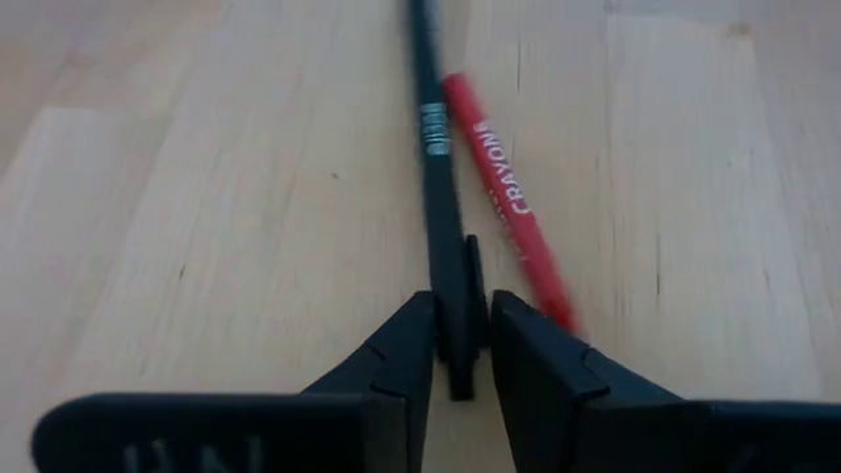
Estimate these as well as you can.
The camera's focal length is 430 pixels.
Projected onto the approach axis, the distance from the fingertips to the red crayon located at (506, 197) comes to 0.7 cm.
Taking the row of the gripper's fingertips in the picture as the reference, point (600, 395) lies below it.
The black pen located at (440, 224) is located 2.5 cm from the end effector's fingertips.
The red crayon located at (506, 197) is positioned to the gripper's right.
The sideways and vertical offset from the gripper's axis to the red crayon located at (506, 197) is 1.0 cm to the right and 2.9 cm up.
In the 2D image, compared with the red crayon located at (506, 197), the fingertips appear lower.
